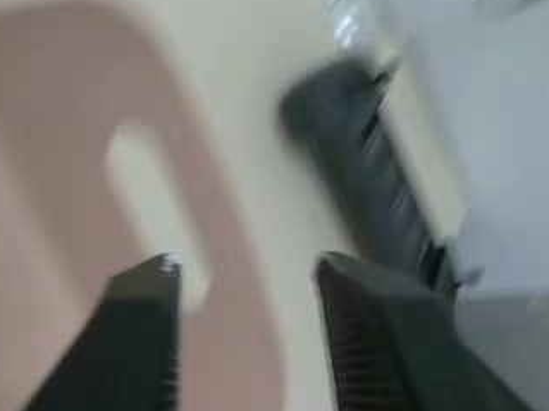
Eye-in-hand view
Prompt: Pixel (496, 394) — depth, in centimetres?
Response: Somewhere near 6.9 centimetres.

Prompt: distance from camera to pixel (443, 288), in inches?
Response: Roughly 21.6 inches.

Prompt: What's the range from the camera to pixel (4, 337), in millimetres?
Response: About 254 millimetres from the camera.

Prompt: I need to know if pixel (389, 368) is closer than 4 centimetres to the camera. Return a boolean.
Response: False

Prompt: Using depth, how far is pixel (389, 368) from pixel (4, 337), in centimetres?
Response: Approximately 22.0 centimetres.

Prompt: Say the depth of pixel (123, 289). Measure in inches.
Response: Around 3.1 inches.

